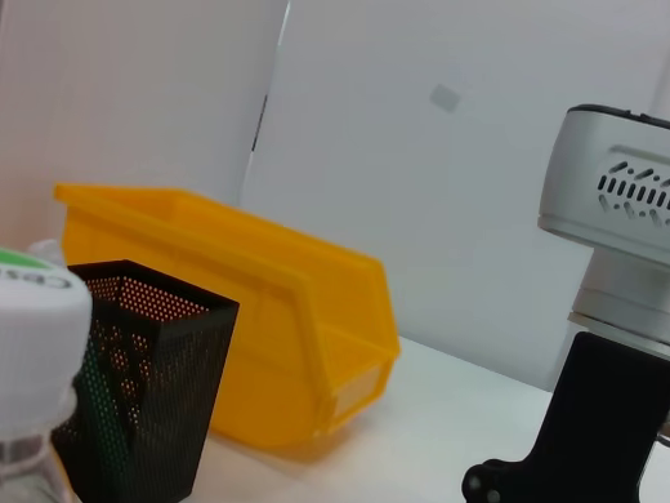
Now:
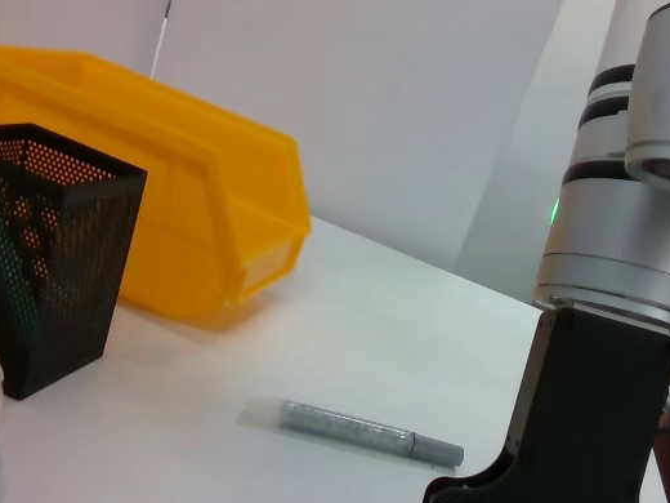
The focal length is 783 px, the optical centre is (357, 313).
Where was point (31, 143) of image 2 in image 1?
[126, 279]
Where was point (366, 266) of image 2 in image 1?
[455, 386]
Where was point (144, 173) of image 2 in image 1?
[237, 305]
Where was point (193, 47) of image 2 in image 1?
[278, 177]
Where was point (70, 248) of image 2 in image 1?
[162, 385]
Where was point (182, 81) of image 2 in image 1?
[267, 210]
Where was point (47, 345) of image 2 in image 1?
[136, 486]
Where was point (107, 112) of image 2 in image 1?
[199, 246]
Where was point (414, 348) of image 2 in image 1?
hidden
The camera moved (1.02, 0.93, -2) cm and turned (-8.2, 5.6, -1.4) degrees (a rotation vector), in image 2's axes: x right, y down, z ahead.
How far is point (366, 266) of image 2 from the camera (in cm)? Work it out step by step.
In image 1: (455, 386)
Lens distortion: small
Corrected for the turn = (455, 386) rotated by (8.2, -5.6, 1.4) degrees = (377, 275)
Disparity in x = 377 - 366 = 11 px
Pixels from centre = 377 - 357 = 20 px
Depth = (focal length × move right - pixels from centre × move ahead) / disparity = (783 × 1.02 - 20 × (-2)) / 11 = (798.66 - (-40)) / 11 = 838.66 / 11 = 76.2 cm
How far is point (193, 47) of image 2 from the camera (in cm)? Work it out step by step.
In image 1: (278, 177)
Lens distortion: small
Corrected for the turn = (278, 177) rotated by (8.2, -5.6, 1.4) degrees = (200, 52)
Disparity in x = 200 - 193 = 7 px, too small to triangulate
Depth ≈ 86.8 cm
